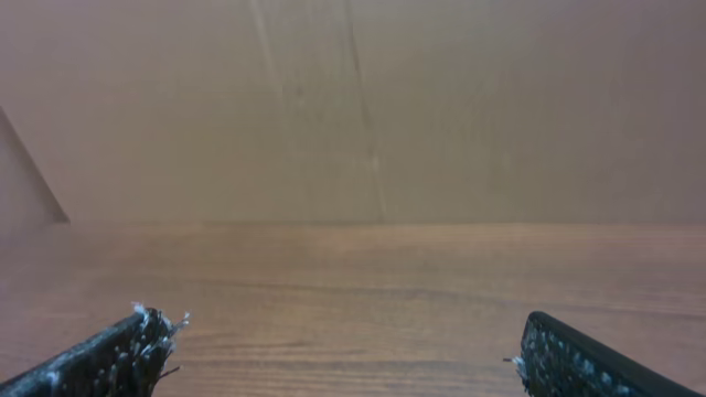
Q1. Is point [409, 89] at a shallower depth than point [374, 211]? Write 1 for yes and 0 for no.
A1. 1

Q2. Let me check the distance from point [409, 89] to point [471, 244].
A2. roughly 23.5 cm

Q3. Please compute the straight-line distance between point [557, 278] and point [261, 18].
A3. roughly 52.1 cm

